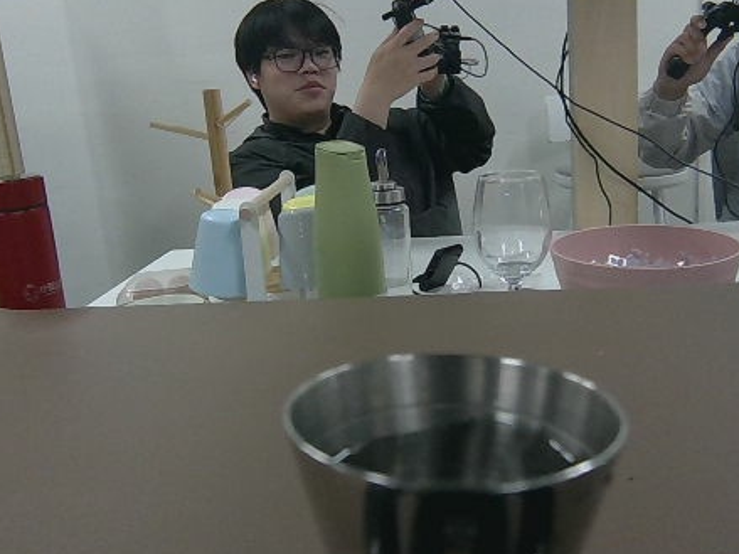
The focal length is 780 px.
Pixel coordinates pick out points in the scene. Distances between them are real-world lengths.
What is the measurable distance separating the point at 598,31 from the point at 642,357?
2.627 ft

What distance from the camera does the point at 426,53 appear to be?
131.7 centimetres

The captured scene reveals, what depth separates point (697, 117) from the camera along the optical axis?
149.7 centimetres

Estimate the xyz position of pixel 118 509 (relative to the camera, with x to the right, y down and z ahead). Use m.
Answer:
(-0.125, 0.116, 0.396)

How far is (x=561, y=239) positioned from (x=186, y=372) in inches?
19.44

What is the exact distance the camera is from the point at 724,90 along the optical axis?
157.5 centimetres

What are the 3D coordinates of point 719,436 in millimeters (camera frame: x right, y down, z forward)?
(186, 85, 416)

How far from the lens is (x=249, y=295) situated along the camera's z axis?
0.822 m

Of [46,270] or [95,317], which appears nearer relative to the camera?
[95,317]

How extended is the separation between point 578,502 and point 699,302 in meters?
0.495

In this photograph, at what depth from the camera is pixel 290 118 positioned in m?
1.478

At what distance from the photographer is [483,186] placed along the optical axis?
2.447 feet

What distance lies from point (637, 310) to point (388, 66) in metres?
0.811

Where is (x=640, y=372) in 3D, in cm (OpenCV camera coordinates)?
(17.5, 6.2, 50.5)

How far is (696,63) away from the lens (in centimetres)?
130.8

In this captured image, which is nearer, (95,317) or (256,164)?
(95,317)

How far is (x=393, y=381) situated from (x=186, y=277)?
2.549ft

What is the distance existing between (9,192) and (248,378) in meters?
0.359

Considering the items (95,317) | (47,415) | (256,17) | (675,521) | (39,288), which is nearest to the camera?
(675,521)

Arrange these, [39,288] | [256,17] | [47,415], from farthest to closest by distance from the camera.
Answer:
[256,17] > [39,288] > [47,415]

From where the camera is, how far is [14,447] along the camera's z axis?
0.471 meters

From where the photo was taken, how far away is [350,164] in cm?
73.5

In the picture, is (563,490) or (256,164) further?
(256,164)
